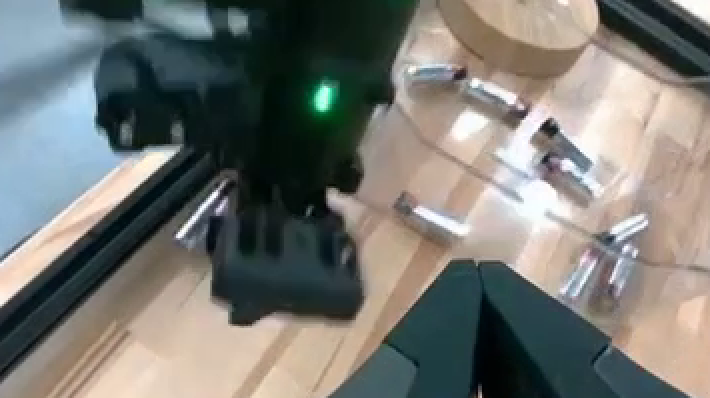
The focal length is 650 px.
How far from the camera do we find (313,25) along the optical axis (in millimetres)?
245

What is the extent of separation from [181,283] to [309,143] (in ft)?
0.443

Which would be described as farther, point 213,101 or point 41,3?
point 41,3

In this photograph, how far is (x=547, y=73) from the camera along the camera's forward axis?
523 millimetres

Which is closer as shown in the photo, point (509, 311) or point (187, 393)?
point (509, 311)

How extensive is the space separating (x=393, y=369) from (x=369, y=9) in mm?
194

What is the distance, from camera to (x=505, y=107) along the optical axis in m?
0.492

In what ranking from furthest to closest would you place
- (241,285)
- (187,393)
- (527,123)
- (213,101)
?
1. (527,123)
2. (187,393)
3. (213,101)
4. (241,285)

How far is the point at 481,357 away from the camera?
8.4 centimetres

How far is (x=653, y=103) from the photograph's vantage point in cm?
54.8

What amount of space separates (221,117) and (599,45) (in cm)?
42.8

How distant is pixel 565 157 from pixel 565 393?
446mm

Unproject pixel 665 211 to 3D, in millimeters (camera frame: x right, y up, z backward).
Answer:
(242, -10, -483)

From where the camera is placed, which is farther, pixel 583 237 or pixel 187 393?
pixel 583 237

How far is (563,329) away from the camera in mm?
77

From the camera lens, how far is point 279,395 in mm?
344

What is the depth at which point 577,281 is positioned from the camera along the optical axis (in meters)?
0.427

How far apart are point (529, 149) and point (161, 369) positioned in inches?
11.64

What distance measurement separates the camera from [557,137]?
0.490 m

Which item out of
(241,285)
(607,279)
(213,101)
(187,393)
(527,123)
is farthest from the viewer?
(527,123)

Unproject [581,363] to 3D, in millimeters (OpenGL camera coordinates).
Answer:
(24, -18, -68)

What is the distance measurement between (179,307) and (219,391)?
0.163ft

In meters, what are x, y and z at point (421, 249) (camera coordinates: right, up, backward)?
(0.043, -0.032, -0.411)
